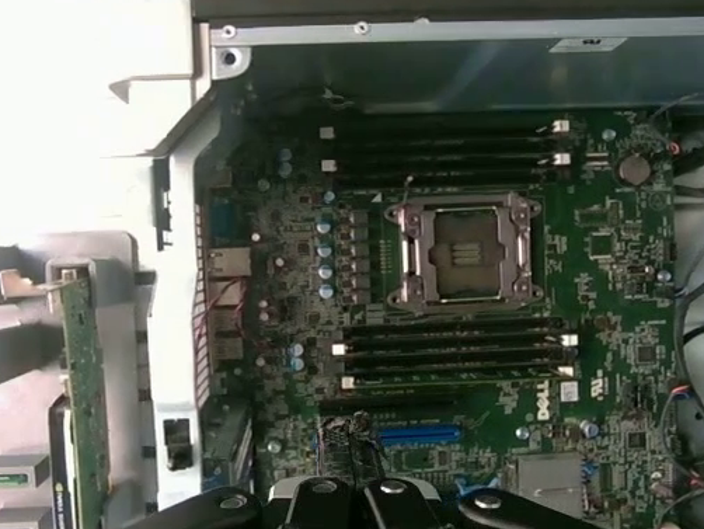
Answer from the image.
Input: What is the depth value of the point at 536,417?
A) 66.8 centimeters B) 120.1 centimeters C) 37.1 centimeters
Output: C)
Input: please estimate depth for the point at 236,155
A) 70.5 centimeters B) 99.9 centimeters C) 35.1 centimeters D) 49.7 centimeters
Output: C)
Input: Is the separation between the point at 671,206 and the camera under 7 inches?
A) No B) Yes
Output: A)
